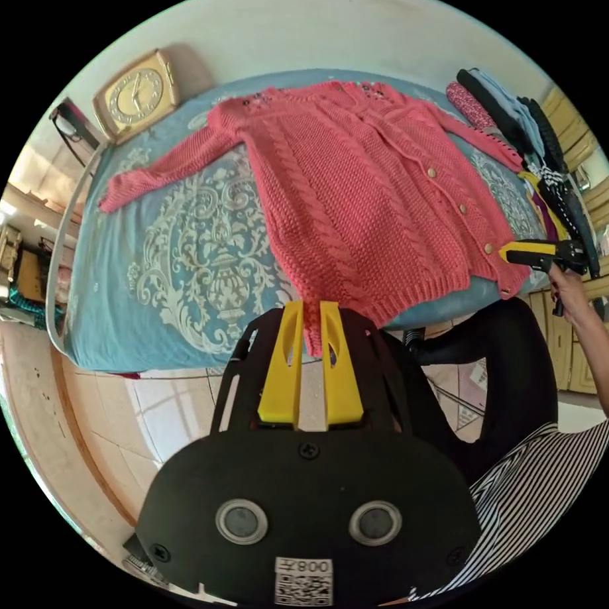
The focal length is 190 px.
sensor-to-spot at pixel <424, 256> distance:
22.8 centimetres
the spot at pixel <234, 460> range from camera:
4.2 centimetres
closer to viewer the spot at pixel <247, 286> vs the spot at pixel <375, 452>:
the spot at pixel <375, 452>
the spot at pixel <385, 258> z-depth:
22.9 centimetres
